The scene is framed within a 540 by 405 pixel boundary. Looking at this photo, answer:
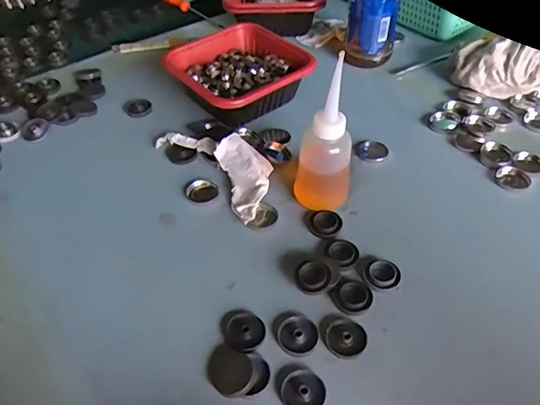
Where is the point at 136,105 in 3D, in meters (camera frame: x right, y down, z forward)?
(-0.170, -0.123, 0.597)

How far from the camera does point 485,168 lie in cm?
52.1

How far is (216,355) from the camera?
367mm

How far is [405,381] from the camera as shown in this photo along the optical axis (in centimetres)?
35.7

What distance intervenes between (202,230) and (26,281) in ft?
0.54

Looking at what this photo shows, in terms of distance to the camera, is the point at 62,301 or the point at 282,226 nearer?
the point at 62,301

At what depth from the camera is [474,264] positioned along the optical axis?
17.41 inches

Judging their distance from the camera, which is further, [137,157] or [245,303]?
[137,157]

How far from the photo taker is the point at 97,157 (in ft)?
1.75

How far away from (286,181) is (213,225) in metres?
0.10

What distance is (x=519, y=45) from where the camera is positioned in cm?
61.3

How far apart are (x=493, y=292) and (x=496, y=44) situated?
13.96 inches

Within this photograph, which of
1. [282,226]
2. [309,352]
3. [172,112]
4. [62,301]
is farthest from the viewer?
[172,112]

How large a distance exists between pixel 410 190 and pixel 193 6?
52.8 centimetres

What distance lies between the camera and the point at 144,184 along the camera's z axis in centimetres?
50.9

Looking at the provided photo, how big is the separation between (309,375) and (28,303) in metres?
0.25

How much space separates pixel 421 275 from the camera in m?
0.43

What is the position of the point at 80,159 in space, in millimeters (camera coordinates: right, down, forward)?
(-214, -48, 530)

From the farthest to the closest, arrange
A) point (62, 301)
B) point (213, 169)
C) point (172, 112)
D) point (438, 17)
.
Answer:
point (438, 17), point (172, 112), point (213, 169), point (62, 301)

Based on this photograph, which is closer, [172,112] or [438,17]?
[172,112]

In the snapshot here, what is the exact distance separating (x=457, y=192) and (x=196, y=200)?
27.7 centimetres

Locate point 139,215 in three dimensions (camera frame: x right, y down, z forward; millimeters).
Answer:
(-133, 13, 480)

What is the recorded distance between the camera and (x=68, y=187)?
0.50 meters
